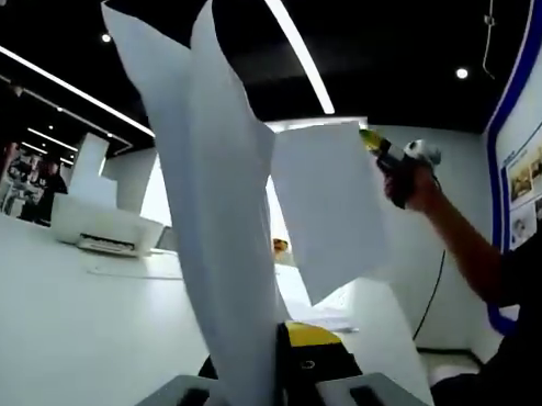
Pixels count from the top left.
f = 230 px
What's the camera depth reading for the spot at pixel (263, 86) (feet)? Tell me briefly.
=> Looks like 9.4ft.
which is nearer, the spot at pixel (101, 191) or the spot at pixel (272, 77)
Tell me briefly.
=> The spot at pixel (101, 191), it seems.
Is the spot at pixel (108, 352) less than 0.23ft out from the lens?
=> Nope
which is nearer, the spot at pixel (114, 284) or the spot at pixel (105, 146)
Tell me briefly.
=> The spot at pixel (114, 284) is the nearer one.
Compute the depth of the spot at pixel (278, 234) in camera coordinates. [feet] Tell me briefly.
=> It's roughly 9.0ft from the lens.
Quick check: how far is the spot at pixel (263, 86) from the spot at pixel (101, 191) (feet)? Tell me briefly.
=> I'd say 8.6ft.
